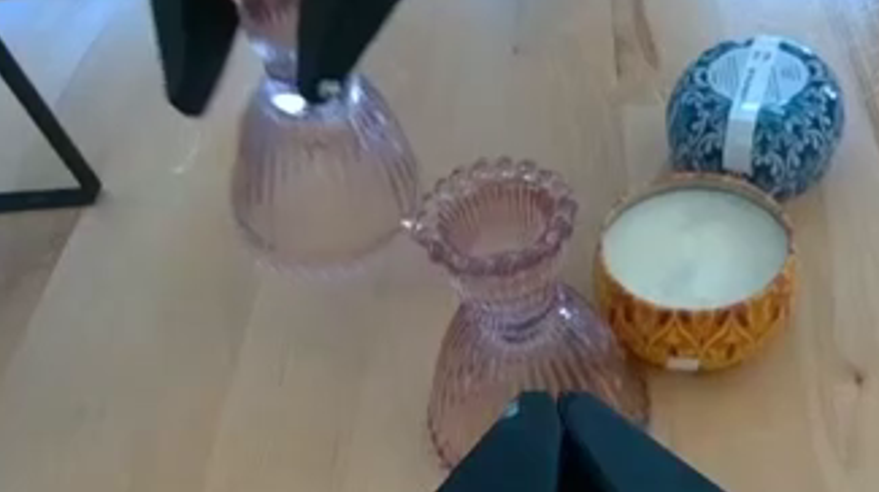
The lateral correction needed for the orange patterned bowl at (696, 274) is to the right.
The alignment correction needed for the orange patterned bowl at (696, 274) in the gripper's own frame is 58 millimeters right and 34 millimeters down.
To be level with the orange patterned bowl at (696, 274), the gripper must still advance 152 millimeters.
